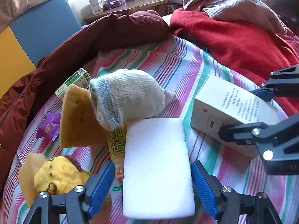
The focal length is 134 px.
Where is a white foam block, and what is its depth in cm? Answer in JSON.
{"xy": [158, 169], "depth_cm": 10.6}
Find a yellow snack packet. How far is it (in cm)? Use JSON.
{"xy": [117, 143], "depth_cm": 14.2}
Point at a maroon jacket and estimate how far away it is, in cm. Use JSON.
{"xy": [112, 37], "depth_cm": 24.9}
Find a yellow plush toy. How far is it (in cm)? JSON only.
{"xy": [57, 176], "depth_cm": 8.7}
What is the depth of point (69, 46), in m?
0.203
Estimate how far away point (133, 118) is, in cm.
13.1
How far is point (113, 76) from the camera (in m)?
0.115
